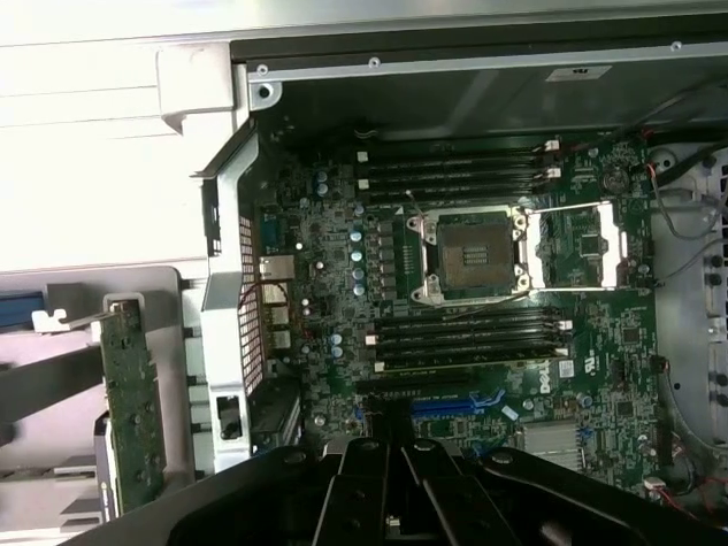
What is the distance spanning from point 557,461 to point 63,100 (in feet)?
1.606

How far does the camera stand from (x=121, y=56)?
36.3cm

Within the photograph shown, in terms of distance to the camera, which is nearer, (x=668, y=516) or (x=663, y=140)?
(x=668, y=516)

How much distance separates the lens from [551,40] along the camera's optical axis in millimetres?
204

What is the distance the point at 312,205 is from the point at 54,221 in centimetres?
21.4

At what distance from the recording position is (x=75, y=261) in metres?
0.368

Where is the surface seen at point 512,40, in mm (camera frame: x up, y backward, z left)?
(104, -203, -67)

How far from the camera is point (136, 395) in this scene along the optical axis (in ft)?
1.035

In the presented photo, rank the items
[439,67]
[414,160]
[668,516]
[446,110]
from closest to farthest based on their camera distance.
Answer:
[668,516]
[439,67]
[446,110]
[414,160]

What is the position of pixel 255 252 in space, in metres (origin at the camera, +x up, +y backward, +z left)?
(0.014, -0.318, 0.076)

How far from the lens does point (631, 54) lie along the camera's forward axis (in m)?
0.207

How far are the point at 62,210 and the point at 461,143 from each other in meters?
0.326

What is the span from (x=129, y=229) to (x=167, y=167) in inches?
2.34

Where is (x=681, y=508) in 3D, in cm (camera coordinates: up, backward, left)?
(-18.4, -34.8, -24.8)

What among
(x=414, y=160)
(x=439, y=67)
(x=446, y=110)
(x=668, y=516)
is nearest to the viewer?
(x=668, y=516)

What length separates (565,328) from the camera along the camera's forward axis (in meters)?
0.339

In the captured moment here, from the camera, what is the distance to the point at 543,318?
35.2 cm

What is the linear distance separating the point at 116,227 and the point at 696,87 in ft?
1.359

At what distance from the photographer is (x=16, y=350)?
36.2 centimetres

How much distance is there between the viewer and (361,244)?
0.351 m

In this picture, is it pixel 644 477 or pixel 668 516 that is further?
pixel 644 477

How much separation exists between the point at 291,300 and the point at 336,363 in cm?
6.1

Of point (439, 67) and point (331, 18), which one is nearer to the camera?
point (439, 67)
